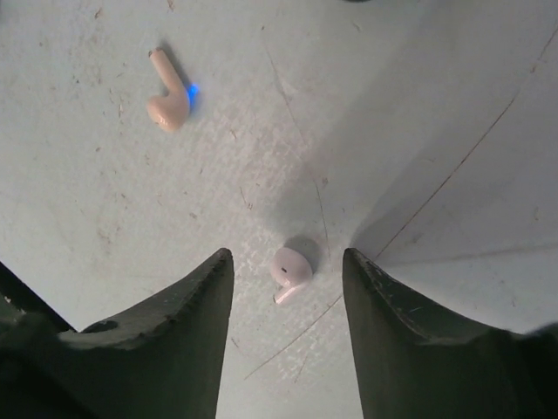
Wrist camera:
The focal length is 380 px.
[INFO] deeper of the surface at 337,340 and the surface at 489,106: The surface at 337,340
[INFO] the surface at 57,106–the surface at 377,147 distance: 160 mm
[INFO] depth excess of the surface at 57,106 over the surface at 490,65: 84 mm
